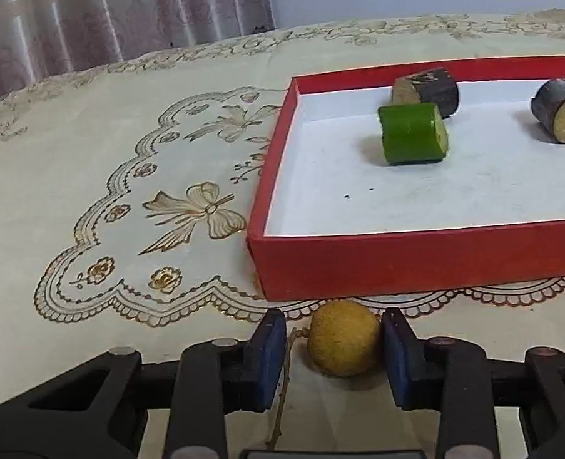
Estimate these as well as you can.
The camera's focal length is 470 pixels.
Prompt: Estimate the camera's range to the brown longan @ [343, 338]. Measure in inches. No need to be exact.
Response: It's about 6 in away.

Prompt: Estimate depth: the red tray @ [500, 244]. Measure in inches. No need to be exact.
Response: That's 6 in.

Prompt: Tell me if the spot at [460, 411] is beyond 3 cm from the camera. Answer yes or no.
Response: yes

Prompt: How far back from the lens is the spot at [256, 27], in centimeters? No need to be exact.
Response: Estimated at 131 cm.

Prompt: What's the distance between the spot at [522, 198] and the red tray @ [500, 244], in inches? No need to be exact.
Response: Around 3 in, point to point.

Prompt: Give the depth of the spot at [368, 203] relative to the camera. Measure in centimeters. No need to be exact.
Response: It's 24 cm away.

